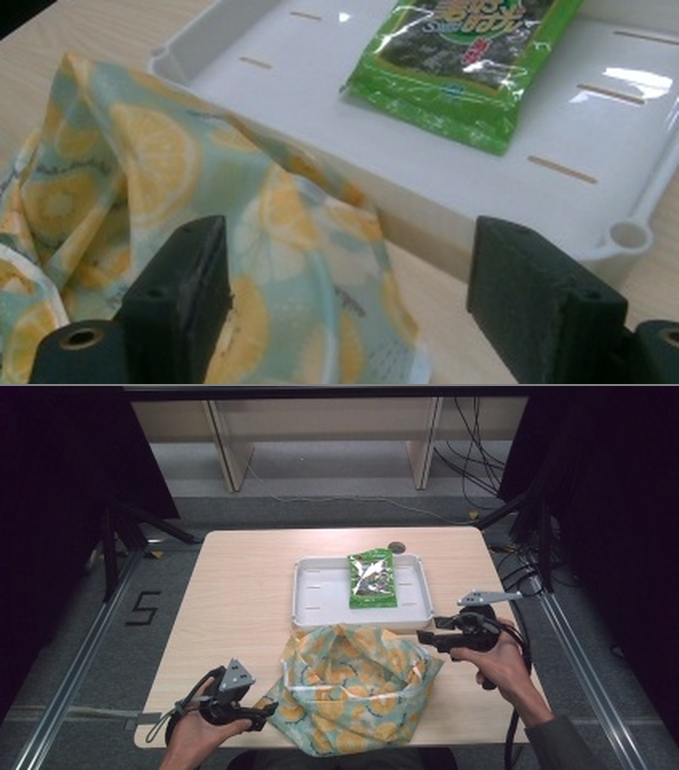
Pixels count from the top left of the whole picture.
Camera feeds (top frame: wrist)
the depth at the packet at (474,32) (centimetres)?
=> 29.4
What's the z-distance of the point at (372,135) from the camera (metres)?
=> 0.298
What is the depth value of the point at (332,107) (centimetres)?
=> 32.0
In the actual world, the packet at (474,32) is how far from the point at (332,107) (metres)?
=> 0.100
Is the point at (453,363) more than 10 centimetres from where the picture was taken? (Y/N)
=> Y.
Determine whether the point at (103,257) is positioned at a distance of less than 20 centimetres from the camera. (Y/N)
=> N.
